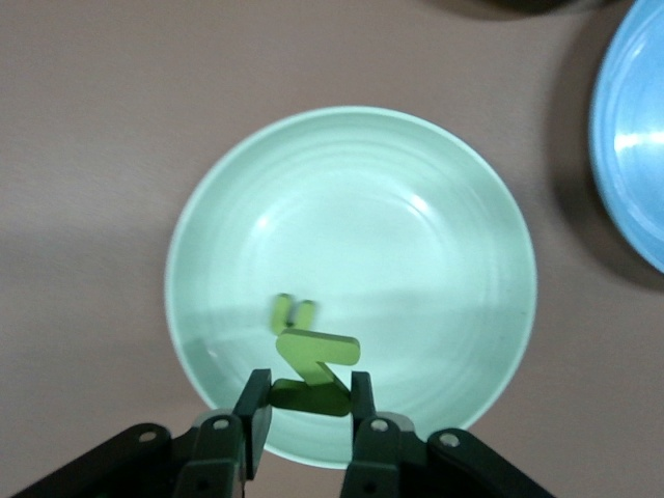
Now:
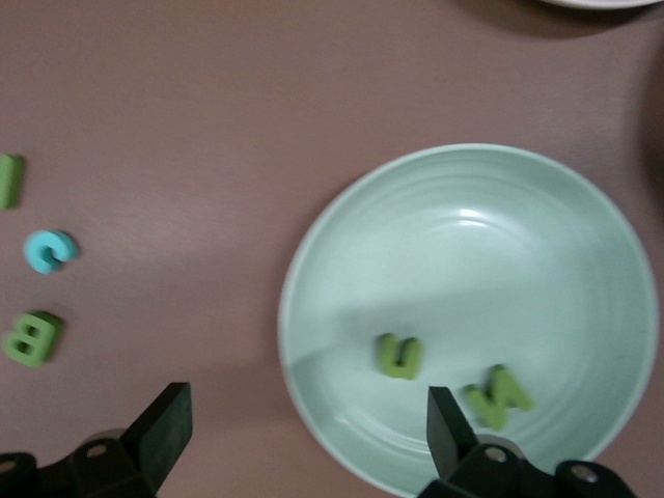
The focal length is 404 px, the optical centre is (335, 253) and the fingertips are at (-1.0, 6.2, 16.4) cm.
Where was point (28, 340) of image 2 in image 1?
out of view
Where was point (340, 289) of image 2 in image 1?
[238, 246]
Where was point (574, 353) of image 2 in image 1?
[464, 331]
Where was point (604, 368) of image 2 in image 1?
[488, 347]
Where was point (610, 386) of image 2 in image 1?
[491, 364]
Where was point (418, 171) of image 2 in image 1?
[324, 132]
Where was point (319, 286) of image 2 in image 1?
[214, 240]
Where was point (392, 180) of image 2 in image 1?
[297, 137]
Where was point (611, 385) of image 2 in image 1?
[492, 363]
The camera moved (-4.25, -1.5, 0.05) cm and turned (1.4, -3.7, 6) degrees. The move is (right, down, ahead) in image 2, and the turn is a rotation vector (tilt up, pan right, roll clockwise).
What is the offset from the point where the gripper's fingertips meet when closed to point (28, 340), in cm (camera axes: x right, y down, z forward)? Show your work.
In image 1: out of view, so can't triangulate
Estimated depth ≈ 23.9 cm
Right of the camera ≈ -18.4 cm
Down from the camera ≈ 5.2 cm
From the fingertips = (right, down, depth) − fingertips = (-18.4, 5.2, 23.9) − (-1.0, 6.2, 16.4) = (-17.4, -1.0, 7.5) cm
If I closed now, would that point be between the fingertips? no
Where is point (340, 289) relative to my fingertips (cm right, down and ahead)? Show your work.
In image 1: (238, 246)
Lens distortion: small
With the camera's turn undone = (238, 246) rotated by (-1.4, 3.7, -6) degrees = (265, 265)
Disparity in x = 265 − 340 = -75 px
Pixels from centre = 265 − 335 = -70 px
Depth = (focal length × move right − pixels from centre × move ahead) / disparity = (404 × (-4.25) − (-70) × 0.05) / (-75) = (-1717 − (-3.5)) / (-75) = -1713.5 / (-75) = 22.8 cm
Right of the camera = (x − centre x) × depth / focal length = (340 − 335) × 22.8 / 404 = 0.3 cm
Down from the camera = (y − centre y) × depth / focal length = (289 − 253) × 22.8 / 404 = 2.0 cm
From the fingertips = (right, down, depth) − fingertips = (0.3, 2.0, 22.8) − (-1.0, 6.2, 16.4) = (1.3, -4.2, 6.4) cm
If I closed now, would that point be between the fingertips? no
